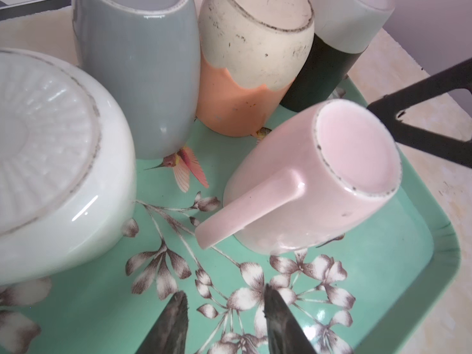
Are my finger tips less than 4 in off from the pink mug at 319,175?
Yes
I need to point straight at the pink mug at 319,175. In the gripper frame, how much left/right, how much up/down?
Right by 2 in / up by 2 in
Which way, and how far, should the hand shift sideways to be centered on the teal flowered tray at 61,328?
Left by 4 in
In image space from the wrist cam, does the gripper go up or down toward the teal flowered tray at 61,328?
Down
